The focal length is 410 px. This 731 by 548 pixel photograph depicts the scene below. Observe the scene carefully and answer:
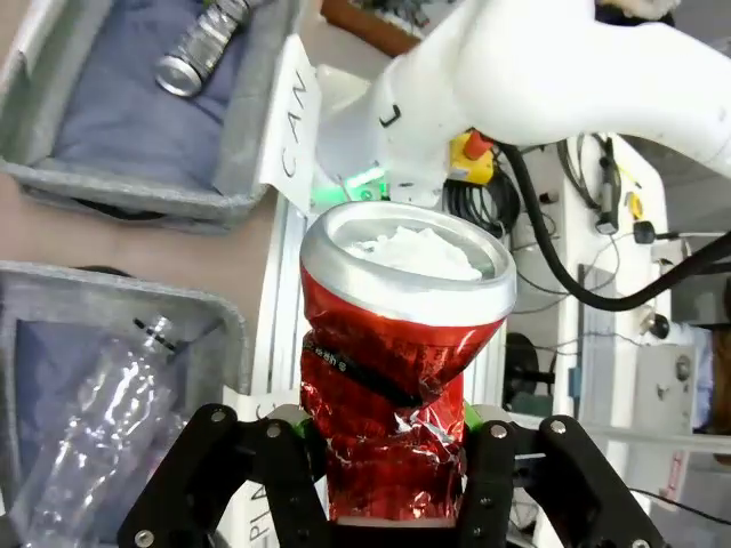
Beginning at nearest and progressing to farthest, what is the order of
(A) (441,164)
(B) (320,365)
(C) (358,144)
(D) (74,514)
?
(B) (320,365) < (D) (74,514) < (C) (358,144) < (A) (441,164)

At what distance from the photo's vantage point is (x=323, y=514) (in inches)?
3.12

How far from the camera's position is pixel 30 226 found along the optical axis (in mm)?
280

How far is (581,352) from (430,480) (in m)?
0.702

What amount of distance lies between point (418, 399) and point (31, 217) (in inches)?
14.44

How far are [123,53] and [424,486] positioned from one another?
0.438 meters

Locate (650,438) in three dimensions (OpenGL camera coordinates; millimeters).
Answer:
(630, -351, -714)

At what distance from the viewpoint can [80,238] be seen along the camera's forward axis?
30.5 cm

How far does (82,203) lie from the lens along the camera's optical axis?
0.294 m

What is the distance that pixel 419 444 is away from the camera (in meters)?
0.107

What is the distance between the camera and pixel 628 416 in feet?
2.508

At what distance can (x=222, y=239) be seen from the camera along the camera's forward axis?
1.232ft

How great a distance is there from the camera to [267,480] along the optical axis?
0.291ft

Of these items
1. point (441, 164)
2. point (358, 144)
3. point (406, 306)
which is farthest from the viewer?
point (441, 164)

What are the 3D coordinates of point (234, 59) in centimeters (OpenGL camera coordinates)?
(-13.7, 23.1, -37.7)

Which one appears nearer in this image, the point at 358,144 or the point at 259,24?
the point at 259,24

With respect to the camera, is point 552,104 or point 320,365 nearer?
point 320,365

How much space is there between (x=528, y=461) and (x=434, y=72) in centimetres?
38.1

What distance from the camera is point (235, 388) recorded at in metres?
0.291

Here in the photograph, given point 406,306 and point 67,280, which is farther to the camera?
point 67,280

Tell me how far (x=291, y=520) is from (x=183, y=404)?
28.2 cm

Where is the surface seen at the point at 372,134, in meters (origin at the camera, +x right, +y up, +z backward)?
(0.009, 0.176, -0.479)

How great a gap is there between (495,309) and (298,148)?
27.6cm
